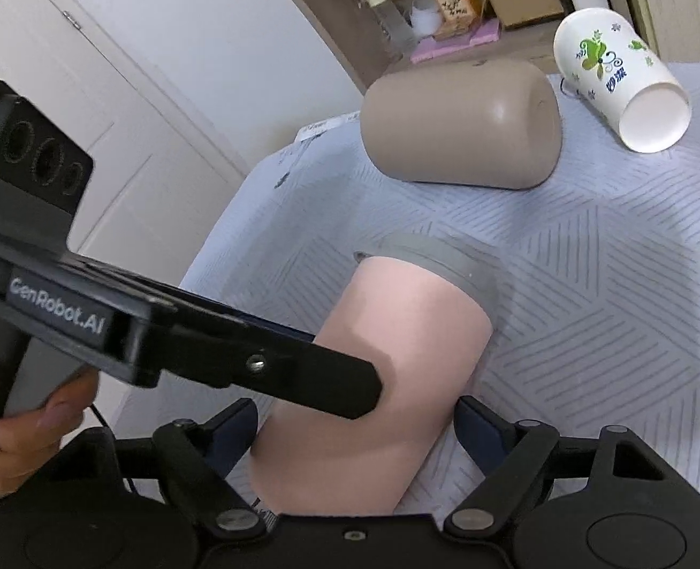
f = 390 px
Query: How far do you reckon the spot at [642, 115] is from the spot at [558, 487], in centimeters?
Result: 19.3 cm
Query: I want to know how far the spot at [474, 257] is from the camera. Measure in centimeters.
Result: 20.7 cm
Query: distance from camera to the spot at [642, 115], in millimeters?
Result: 162 mm
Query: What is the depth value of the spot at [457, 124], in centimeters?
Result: 19.5 cm
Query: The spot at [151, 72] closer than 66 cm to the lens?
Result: no
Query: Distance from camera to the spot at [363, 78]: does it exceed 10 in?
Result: yes
